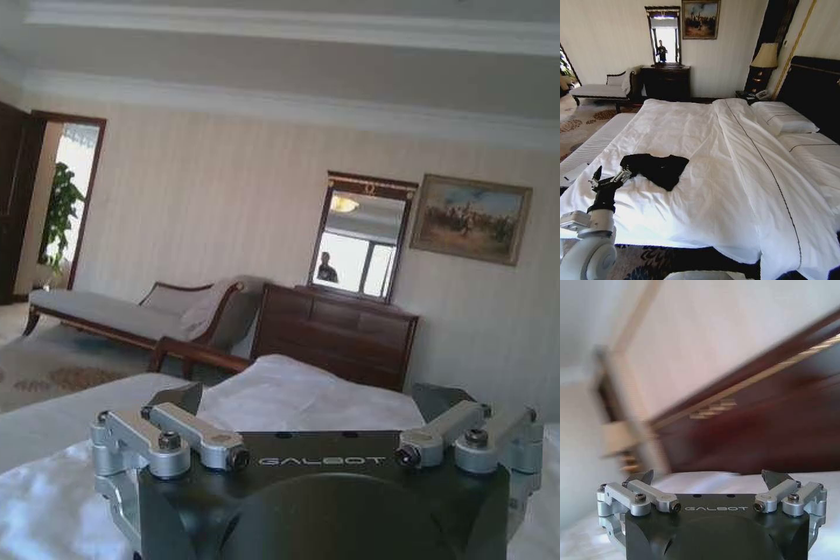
1. distance from camera to pixel column 226, row 217 in metres? Roughly is fine. Number only.
4.0
2. Check whether pixel column 552, row 60 lies at a greater depth than pixel column 176, row 364. True or false?
false
3. For this image, determine the depth of pixel column 444, row 314. (Unit: metres) Roughly is fine. Number only.
3.5
